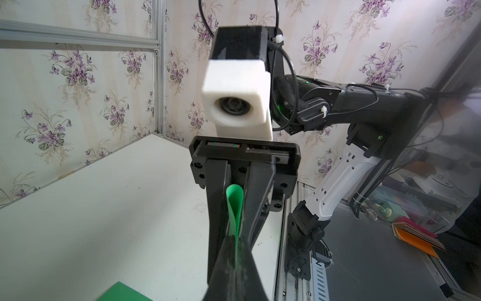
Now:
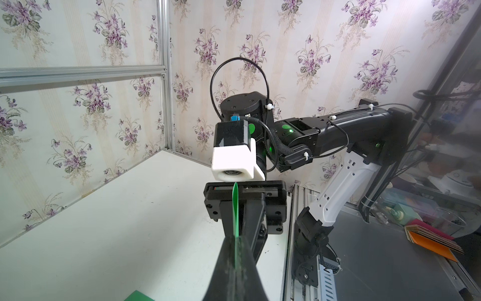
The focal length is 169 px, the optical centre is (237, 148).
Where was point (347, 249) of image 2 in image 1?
[339, 243]
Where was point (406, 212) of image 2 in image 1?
[394, 210]
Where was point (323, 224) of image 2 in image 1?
[319, 219]
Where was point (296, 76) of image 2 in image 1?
[300, 64]
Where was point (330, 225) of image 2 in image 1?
[326, 219]
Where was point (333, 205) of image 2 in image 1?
[330, 199]
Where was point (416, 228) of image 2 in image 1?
[404, 226]
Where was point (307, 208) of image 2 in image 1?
[304, 201]
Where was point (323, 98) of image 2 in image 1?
hidden
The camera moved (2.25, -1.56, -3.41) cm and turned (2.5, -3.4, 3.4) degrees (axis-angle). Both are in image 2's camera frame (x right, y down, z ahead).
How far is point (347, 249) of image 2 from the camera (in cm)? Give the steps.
Match in image 1: (339, 243)
Lens distortion: small, but non-square pixels can throw off triangulation
Depth by eye ~ 57.4 cm
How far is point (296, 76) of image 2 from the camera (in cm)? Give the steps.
Match in image 1: (300, 64)
Lens distortion: small, but non-square pixels can throw off triangulation
Depth by eye ~ 67.4 cm
